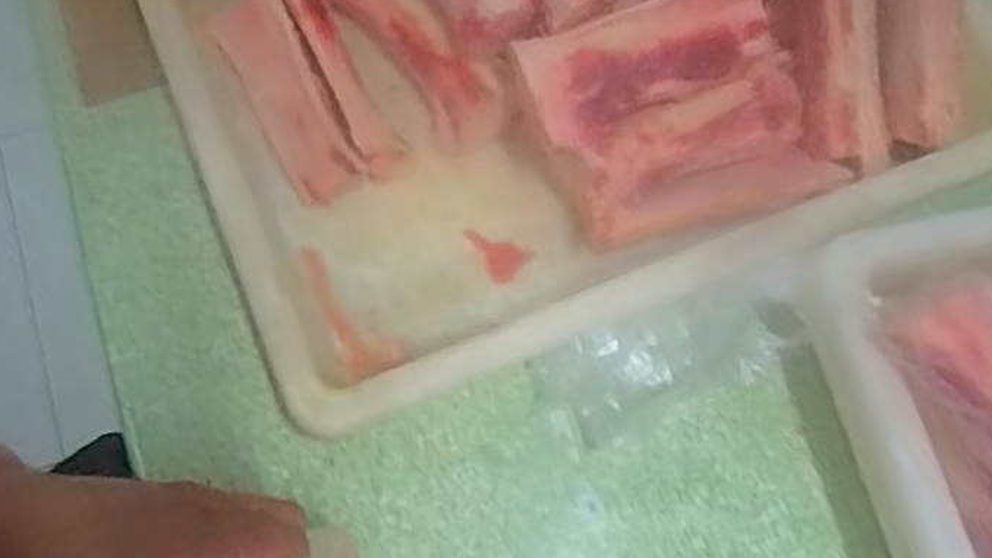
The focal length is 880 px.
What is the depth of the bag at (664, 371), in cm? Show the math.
Endpoints: (538, 400), (791, 288)
Actual size ≈ 19.6 cm
Size in pixels = sqrt((791 - 538)^2 + (400 - 288)^2) = 277 px
Distance = focal length * actual size / size in pixels = 880 * 19.6 / 277 = 62.3 cm
